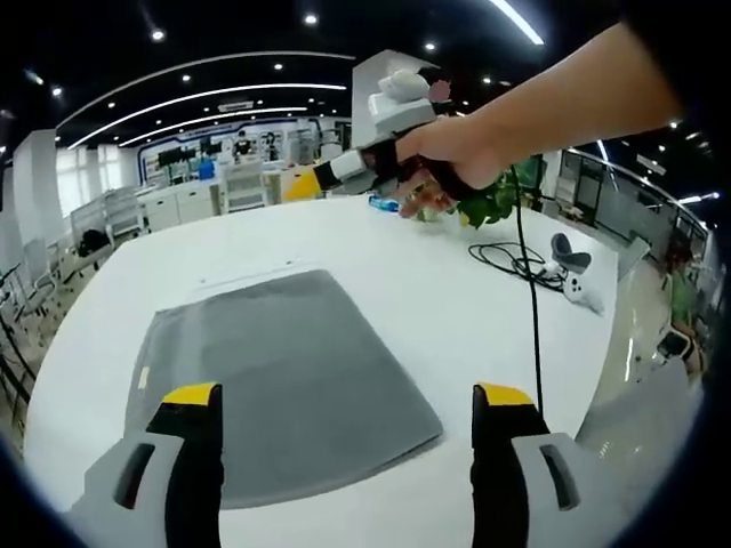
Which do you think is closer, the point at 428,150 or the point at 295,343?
the point at 428,150

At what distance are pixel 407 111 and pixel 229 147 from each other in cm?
644.0

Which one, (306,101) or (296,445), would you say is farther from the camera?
(306,101)

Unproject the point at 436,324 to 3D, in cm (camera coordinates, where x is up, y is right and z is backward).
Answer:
(-7.2, 12.5, -36.2)

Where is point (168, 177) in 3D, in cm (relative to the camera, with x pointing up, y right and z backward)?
(231.2, -430.1, -391.3)

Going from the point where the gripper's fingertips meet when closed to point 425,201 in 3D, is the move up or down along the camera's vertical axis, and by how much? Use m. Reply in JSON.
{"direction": "up", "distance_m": 0.137}

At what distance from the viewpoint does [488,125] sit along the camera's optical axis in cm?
13.4

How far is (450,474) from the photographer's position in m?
0.164

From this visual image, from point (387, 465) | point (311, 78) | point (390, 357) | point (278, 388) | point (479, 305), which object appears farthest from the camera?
point (311, 78)

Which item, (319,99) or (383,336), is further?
(319,99)

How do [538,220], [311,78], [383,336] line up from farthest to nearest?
[311,78], [538,220], [383,336]

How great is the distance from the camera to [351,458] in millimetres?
186

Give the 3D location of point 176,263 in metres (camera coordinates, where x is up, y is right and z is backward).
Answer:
(0.043, -0.491, -0.526)

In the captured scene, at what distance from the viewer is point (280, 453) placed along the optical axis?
0.601 feet

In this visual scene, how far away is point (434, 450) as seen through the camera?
19.0cm

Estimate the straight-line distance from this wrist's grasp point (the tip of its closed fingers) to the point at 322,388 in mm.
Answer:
159

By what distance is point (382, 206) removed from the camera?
3.112 feet

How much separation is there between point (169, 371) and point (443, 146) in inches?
16.37

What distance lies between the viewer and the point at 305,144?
3.049m

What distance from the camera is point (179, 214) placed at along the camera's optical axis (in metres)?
2.006

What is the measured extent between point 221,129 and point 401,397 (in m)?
6.818

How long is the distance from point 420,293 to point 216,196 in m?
2.596

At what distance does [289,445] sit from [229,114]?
689.1 cm

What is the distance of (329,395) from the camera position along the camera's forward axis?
0.824ft

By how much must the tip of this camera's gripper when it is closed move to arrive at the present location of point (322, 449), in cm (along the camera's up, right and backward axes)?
(-11.6, -3.1, -6.9)

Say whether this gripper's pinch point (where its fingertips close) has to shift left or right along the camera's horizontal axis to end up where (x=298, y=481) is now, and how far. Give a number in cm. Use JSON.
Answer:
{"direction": "left", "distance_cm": 5.1}

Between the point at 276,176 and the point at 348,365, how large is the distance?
2.668 metres
